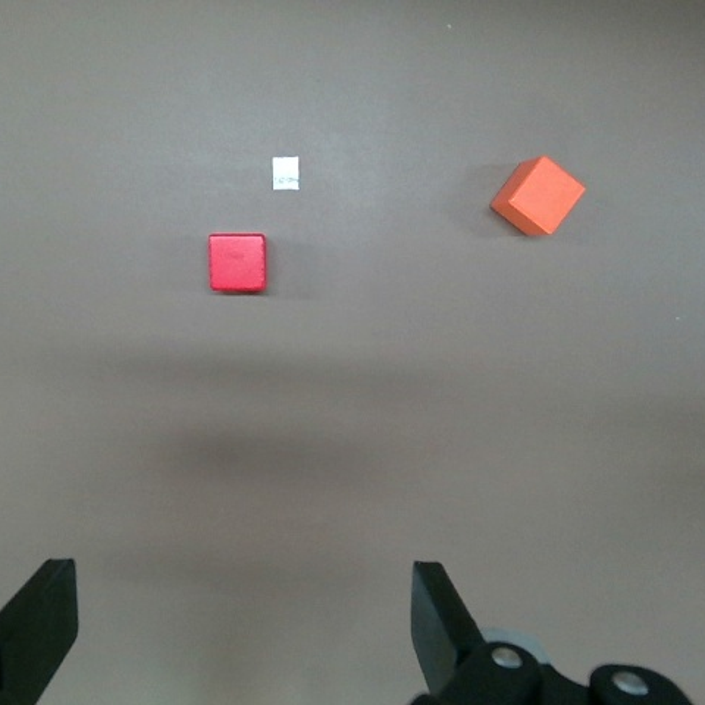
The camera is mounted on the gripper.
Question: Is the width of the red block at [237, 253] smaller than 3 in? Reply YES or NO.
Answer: YES

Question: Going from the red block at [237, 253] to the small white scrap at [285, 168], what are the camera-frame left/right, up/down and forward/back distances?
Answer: right 1.7 in, then up 3.4 in, then forward 1.2 in

